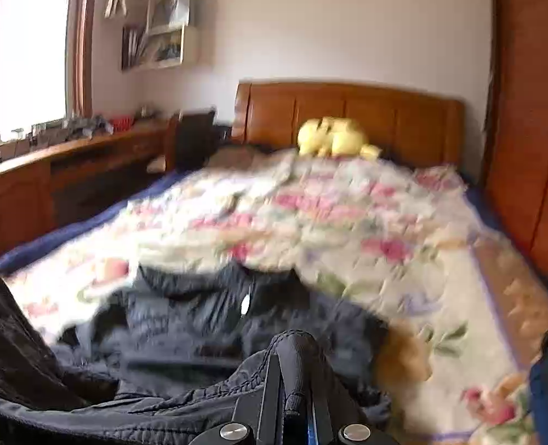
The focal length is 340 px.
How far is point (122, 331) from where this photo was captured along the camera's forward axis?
51.2 cm

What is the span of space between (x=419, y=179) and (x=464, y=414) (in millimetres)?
1510

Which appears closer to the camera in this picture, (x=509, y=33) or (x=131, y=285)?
(x=131, y=285)

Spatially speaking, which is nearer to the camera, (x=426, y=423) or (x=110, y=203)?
(x=426, y=423)

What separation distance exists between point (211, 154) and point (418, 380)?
5.733 ft

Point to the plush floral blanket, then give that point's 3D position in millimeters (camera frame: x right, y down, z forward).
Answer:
(351, 231), at (237, 24, 1017)

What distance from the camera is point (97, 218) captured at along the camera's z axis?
1099mm

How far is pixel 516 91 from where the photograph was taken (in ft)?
3.311

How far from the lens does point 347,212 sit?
1.181 metres

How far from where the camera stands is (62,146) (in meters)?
1.527

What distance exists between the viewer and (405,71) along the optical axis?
1838 millimetres

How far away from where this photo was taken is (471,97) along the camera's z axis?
174.0 cm

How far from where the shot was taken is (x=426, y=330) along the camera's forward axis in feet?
1.785

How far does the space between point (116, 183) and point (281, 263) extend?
1476 millimetres

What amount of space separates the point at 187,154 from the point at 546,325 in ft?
5.726

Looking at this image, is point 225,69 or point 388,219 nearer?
point 388,219

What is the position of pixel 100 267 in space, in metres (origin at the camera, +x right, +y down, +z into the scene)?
(-0.448, 0.098, 0.777)

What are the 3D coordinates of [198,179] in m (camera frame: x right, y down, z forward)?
(-0.358, -0.209, 1.566)
